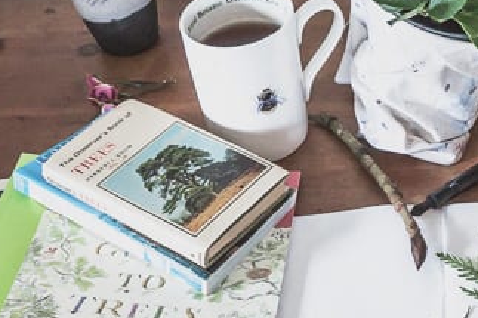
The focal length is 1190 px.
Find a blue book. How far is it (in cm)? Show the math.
Position in the image: (142, 241)
Opposite edges: (15, 188), (249, 253)
Span in the image = sqrt((249 - 15)^2 + (253 - 188)^2) = 243 px
Actual span ≈ 14.2 cm
Depth = focal length * actual span / span in the image = 1190 * 14.2 / 243 = 69.5 cm
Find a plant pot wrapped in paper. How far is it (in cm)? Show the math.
Position in the image: (418, 76)
Opposite edges: (349, 21), (474, 122)
Span in the image = sqrt((474 - 349)^2 + (122 - 21)^2) = 161 px
Actual span ≈ 9.4 cm
Depth = focal length * actual span / span in the image = 1190 * 9.4 / 161 = 69.5 cm
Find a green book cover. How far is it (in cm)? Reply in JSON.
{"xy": [102, 315], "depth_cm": 67.5}
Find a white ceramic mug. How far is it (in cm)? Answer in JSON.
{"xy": [255, 64], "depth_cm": 68.6}
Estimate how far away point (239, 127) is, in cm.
73.0
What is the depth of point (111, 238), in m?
0.704
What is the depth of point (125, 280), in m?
0.691
